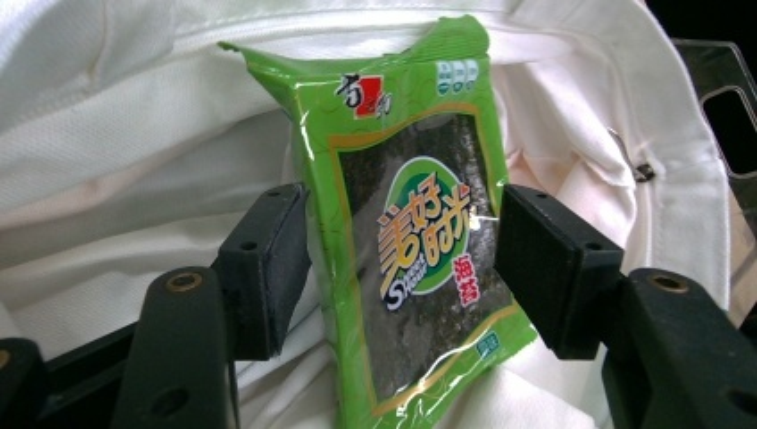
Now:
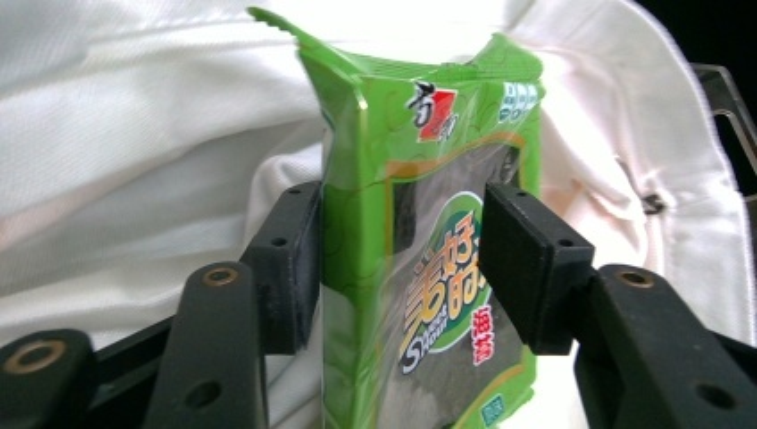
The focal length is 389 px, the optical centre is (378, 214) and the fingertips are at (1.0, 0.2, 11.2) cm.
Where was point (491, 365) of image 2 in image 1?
[481, 306]
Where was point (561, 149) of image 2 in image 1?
[560, 123]
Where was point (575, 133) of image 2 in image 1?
[573, 108]
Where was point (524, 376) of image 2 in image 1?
[517, 317]
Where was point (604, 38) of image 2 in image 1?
[597, 19]
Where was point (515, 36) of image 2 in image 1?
[514, 20]
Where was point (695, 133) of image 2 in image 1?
[682, 105]
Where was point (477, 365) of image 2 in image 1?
[465, 306]
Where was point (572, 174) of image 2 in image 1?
[571, 146]
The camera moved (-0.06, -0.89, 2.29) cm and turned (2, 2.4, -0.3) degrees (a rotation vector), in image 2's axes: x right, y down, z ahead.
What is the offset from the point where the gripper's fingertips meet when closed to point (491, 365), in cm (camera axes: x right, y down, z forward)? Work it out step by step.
Match in image 1: (481, 306)
Lens distortion: small
Without the rotation = (481, 306) rotated by (-2, -2.4, 0.3) degrees = (464, 320)
Shift in y = 320 − 365 = -45 px
Pixels from centre = 320 − 214 = 106 px
Depth = (focal length × move down − pixels from centre × move ahead) ÷ shift = (389 × (-0.89) − 106 × 2.29) ÷ (-45) = (-346.21 − 242.74) ÷ (-45) = -588.95 ÷ (-45) = 13.1 cm
Right of the camera = (x − centre x) × depth ÷ focal length = (491 − 378) × 13.1 ÷ 389 = 3.8 cm
Down from the camera = (y − centre y) × depth ÷ focal length = (365 − 214) × 13.1 ÷ 389 = 5.1 cm
From the fingertips = (right, down, depth) − fingertips = (3.8, 5.1, 13.1) − (1.0, 0.2, 11.2) = (2.8, 4.9, 1.9) cm
Between the fingers? no
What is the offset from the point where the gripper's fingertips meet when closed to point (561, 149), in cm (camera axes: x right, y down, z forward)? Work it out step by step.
Match in image 1: (560, 123)
Lens distortion: small
Without the rotation = (560, 123) rotated by (-2, -2.4, 0.3) degrees = (540, 140)
Shift in x = 540 − 561 = -21 px
Pixels from centre = 540 − 378 = 162 px
Depth = (focal length × move right − pixels from centre × move ahead) ÷ shift = (389 × (-0.06) − 162 × 2.29) ÷ (-21) = (-23.34 − 370.98) ÷ (-21) = -394.32 ÷ (-21) = 18.8 cm
Right of the camera = (x − centre x) × depth ÷ focal length = (561 − 378) × 18.8 ÷ 389 = 8.8 cm
Down from the camera = (y − centre y) × depth ÷ focal length = (149 − 214) × 18.8 ÷ 389 = -3.1 cm
From the fingertips = (right, down, depth) − fingertips = (8.8, -3.1, 18.8) − (1.0, 0.2, 11.2) = (7.8, -3.3, 7.6) cm
Between the fingers? no
